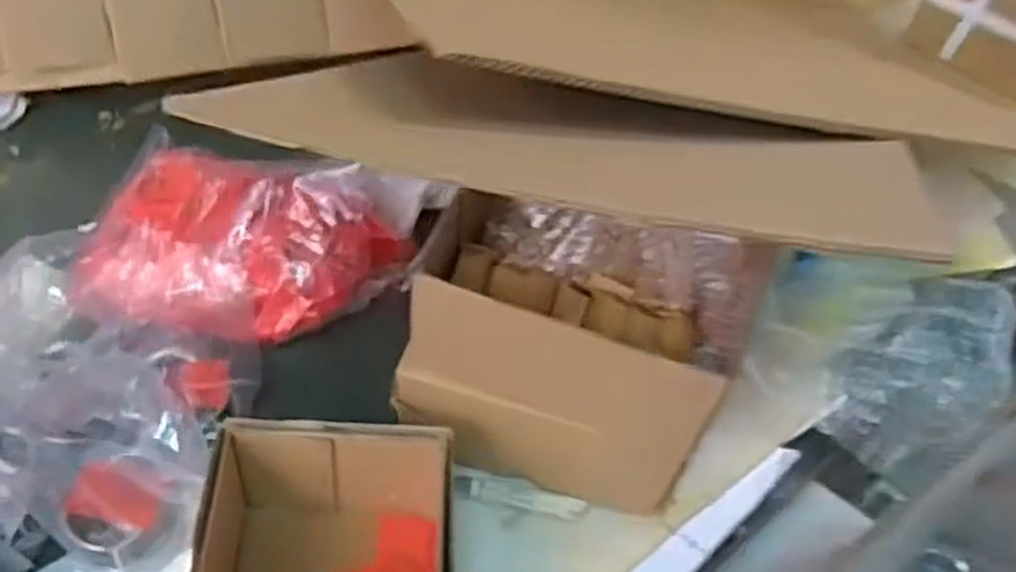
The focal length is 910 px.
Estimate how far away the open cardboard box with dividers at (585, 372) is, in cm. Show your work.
Edges: (412, 281), (732, 379)
True span ~ 22.3 cm
Span in pixels = sqrt((732 - 412)**2 + (379 - 281)**2) = 335 px
Depth = focal length * true span / span in pixels = 910 * 22.3 / 335 = 60.6 cm
